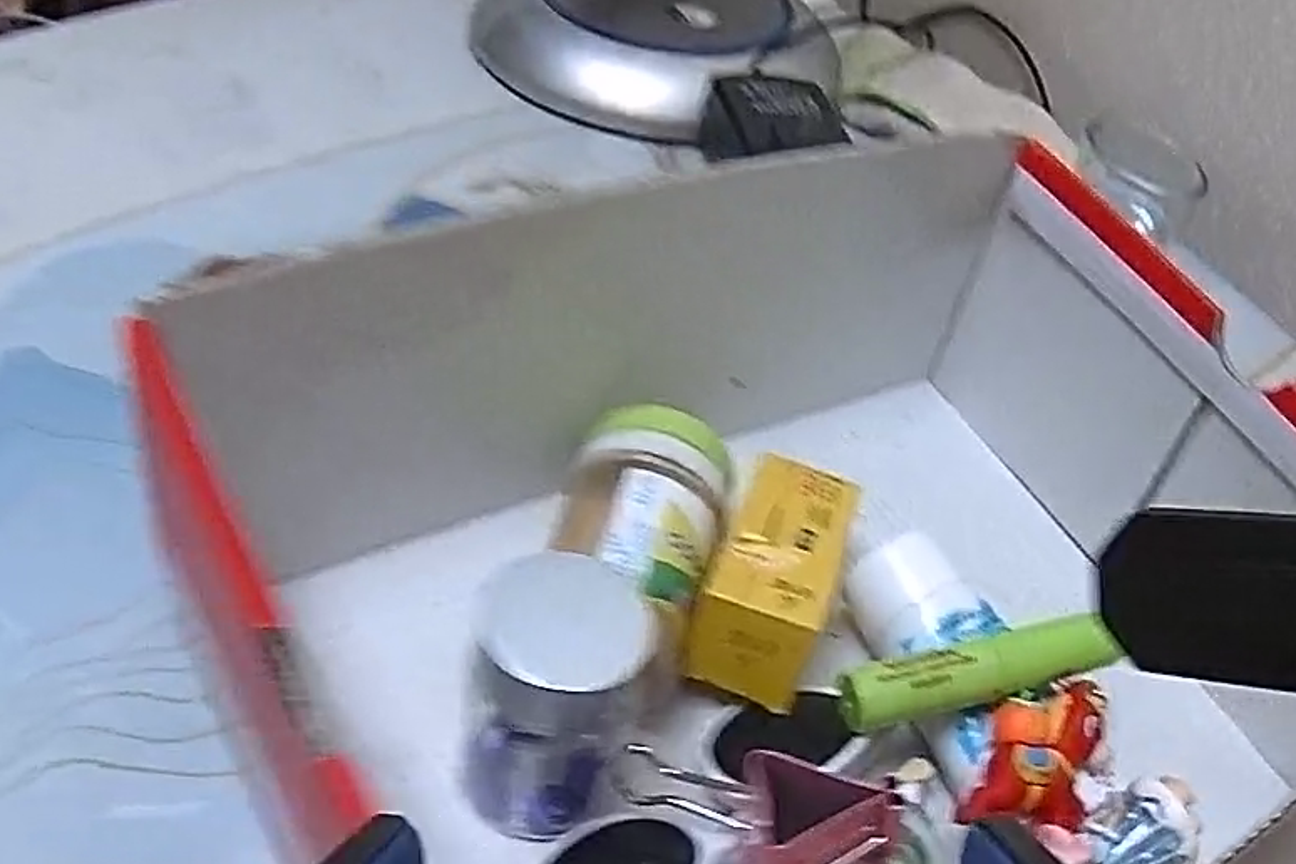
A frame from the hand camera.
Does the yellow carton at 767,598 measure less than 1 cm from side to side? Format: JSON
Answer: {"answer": false}
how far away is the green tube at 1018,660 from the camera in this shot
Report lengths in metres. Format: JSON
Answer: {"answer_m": 0.323}
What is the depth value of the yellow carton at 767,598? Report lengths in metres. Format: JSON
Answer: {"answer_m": 0.321}
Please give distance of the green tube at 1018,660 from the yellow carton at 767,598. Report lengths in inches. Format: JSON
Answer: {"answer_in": 2.7}
